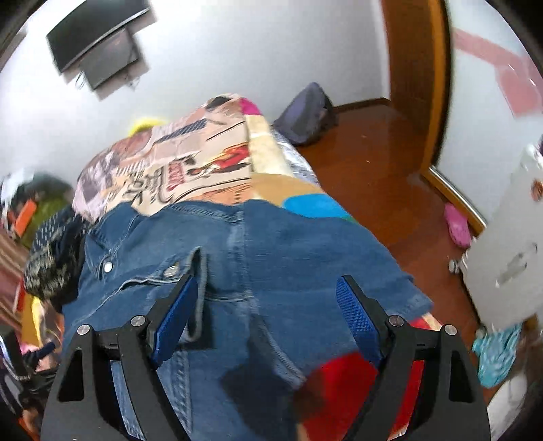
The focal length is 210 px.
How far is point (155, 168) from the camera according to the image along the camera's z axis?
561 millimetres

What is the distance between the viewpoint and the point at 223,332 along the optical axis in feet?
0.511

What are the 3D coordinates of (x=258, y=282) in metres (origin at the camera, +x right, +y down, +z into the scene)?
(-0.007, 0.054, 0.195)

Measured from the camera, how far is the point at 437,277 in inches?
23.69

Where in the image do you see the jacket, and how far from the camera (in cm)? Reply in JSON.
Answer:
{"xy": [271, 254], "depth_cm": 21.5}

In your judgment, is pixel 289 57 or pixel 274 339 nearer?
pixel 274 339

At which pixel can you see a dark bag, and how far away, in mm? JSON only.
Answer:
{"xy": [305, 115], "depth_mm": 1193}

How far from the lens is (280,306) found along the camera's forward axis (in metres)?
0.174

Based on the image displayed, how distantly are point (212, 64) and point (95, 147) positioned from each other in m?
1.029

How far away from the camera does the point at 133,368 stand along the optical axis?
4.5 centimetres

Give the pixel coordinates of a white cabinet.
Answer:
[509,244]

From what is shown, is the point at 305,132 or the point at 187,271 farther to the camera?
the point at 305,132

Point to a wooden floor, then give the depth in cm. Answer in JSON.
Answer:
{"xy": [373, 152], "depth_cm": 114.3}

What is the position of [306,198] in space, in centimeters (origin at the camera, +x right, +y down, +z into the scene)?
(6.3, -4.1, 31.0)

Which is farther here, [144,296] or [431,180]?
[431,180]

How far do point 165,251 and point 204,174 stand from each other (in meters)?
0.265

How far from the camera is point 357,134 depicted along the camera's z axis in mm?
1306

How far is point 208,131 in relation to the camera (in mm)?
611

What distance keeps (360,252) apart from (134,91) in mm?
1518

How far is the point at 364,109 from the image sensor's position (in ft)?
5.080

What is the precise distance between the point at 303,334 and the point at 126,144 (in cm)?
85.8

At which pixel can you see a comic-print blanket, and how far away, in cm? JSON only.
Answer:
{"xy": [189, 162], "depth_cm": 54.4}
